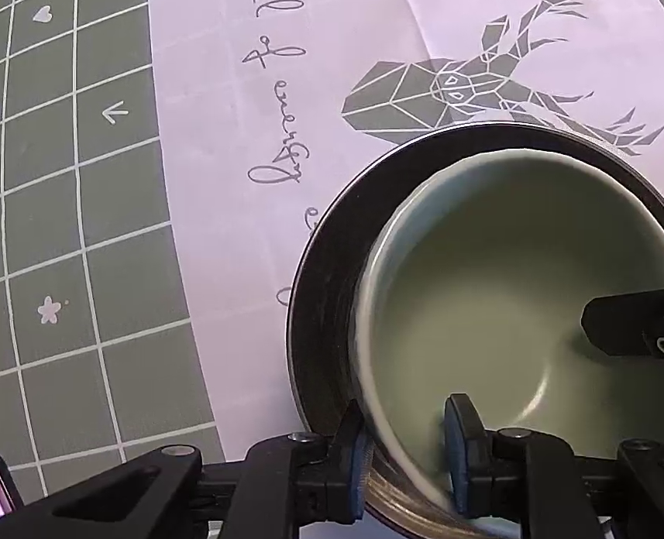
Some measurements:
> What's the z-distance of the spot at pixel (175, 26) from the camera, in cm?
About 30.2 centimeters.
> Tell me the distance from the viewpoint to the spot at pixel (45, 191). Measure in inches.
About 11.2 inches.
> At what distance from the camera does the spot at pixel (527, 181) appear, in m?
About 0.145 meters.
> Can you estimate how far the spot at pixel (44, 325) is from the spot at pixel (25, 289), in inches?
About 0.9 inches.
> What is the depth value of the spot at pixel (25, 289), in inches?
About 10.7 inches.
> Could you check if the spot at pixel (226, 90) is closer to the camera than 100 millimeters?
No.
